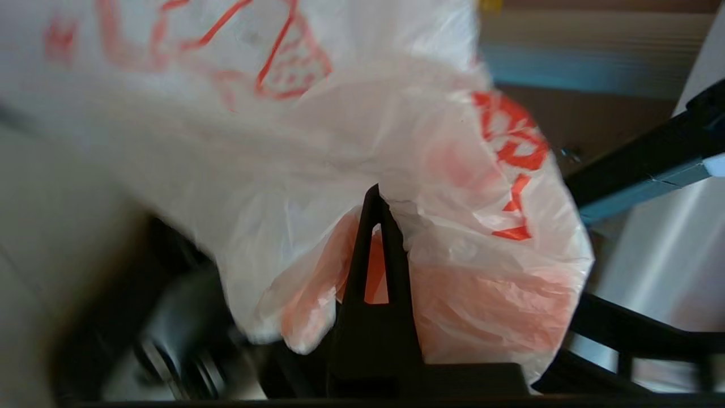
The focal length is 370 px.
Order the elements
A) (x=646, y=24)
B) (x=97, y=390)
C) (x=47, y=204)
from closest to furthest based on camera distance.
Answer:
(x=97, y=390), (x=47, y=204), (x=646, y=24)

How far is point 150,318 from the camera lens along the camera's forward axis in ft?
1.49

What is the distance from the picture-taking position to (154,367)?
0.40 m

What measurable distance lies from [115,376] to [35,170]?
1.029 ft

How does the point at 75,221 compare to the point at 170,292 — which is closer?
the point at 170,292

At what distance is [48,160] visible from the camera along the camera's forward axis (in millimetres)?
527

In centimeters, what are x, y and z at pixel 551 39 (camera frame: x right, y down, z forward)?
(37.6, -33.6, 71.8)

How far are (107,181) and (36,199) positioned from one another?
0.09m

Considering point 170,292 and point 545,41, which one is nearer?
point 170,292

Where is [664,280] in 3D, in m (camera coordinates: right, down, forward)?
(0.568, 0.132, 0.682)

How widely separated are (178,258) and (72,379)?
20.6 centimetres

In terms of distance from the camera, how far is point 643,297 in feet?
2.32

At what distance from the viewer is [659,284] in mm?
691

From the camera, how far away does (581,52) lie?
0.70 m

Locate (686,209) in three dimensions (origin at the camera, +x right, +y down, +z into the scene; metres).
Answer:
(0.539, 0.000, 0.603)

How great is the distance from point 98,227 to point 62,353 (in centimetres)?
19.2

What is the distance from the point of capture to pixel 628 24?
2.153 ft

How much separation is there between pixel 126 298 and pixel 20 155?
24.7 cm

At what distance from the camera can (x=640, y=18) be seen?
2.135ft

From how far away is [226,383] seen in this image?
2.054 feet

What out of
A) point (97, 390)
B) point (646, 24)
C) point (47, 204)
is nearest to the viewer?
point (97, 390)

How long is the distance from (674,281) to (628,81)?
38.3cm

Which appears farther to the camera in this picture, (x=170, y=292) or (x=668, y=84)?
(x=668, y=84)
